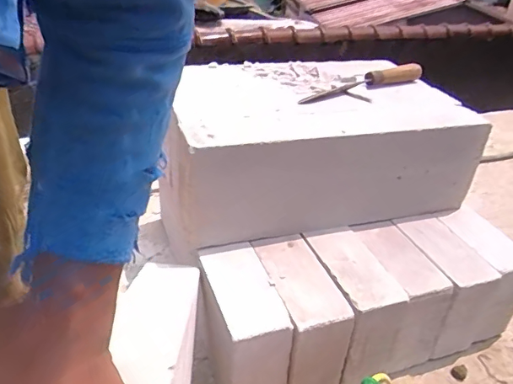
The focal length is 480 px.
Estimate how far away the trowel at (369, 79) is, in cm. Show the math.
Endpoints: (300, 100), (422, 74)
True span: about 26.4 cm
Span in pixels = sqrt((422 - 300)^2 + (100 - 74)^2) = 125 px
Depth = focal length * true span / span in pixels = 480 * 26.4 / 125 = 101.4 cm
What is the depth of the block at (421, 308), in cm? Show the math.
Endpoints: (390, 222), (420, 363)
True span: about 28.3 cm
Span in pixels = sqrt((420 - 390)^2 + (363 - 222)^2) = 144 px
Depth = focal length * true span / span in pixels = 480 * 28.3 / 144 = 94.3 cm
